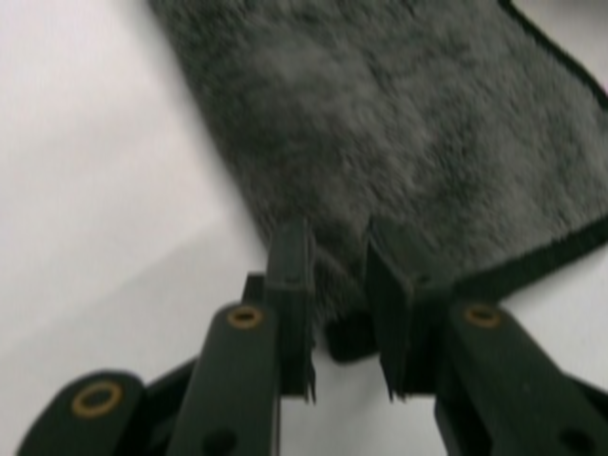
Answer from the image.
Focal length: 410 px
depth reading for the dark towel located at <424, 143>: 149 mm
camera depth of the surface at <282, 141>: 136 mm
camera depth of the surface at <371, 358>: 106 mm
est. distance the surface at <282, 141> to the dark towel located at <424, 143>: 53 mm
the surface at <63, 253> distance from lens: 119 mm
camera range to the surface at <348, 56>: 164 mm
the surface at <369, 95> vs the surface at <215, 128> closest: The surface at <215, 128>
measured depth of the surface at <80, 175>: 130 mm
